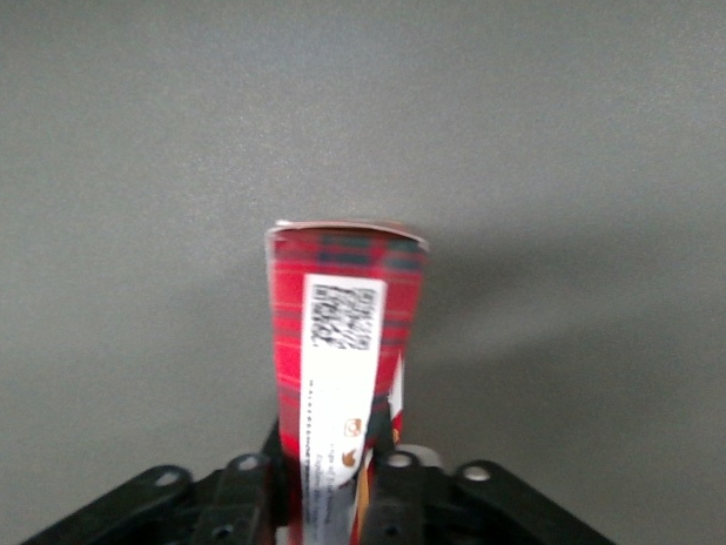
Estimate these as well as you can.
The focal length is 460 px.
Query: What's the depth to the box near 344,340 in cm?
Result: 12.3
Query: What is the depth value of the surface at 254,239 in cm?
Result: 21.5
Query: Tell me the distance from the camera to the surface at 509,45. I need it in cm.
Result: 19.8
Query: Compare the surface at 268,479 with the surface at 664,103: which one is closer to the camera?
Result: surface at 268,479
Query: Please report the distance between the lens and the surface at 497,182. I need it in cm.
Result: 20.6
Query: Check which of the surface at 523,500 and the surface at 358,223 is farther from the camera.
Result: surface at 358,223
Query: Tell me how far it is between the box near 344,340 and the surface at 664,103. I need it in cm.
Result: 18.2
